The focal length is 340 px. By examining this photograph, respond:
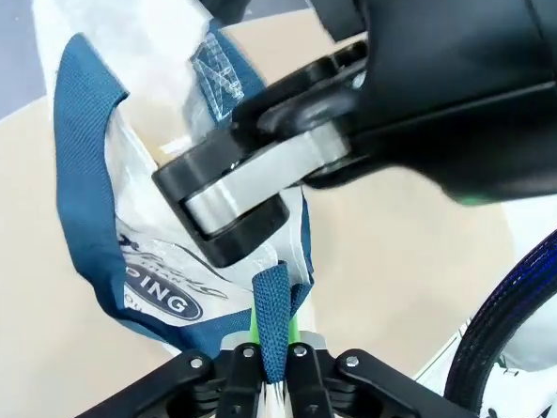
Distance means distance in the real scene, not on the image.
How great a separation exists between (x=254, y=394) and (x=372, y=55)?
0.280ft

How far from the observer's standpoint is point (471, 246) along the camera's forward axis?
534mm

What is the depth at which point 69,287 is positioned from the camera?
33.3cm

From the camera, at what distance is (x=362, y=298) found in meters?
0.44

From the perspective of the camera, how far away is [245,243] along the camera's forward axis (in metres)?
0.08

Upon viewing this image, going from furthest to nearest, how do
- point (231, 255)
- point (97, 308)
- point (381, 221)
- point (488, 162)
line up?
1. point (381, 221)
2. point (97, 308)
3. point (231, 255)
4. point (488, 162)

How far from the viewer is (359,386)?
0.09m

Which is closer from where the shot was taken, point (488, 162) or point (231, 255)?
point (488, 162)

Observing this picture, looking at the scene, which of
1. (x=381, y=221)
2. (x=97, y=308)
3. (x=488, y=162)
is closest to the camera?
(x=488, y=162)

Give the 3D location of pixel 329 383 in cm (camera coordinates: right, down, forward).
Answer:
(1.5, 5.2, 9.2)

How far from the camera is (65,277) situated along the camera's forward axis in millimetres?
333

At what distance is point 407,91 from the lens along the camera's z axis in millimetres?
60

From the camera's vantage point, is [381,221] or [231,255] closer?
[231,255]

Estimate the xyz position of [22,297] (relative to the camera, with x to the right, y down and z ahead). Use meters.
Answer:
(-0.304, 0.100, 0.311)

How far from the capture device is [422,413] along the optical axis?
70 mm

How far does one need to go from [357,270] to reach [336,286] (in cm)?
3.9

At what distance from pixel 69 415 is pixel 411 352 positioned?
486 millimetres

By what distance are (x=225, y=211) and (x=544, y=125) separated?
0.231ft

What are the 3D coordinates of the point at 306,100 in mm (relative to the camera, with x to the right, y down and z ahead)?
(6, -25, 77)

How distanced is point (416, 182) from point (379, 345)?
25.6 centimetres

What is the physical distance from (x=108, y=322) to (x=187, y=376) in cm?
31.5

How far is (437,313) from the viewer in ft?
1.59

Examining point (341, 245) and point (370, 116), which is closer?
point (370, 116)
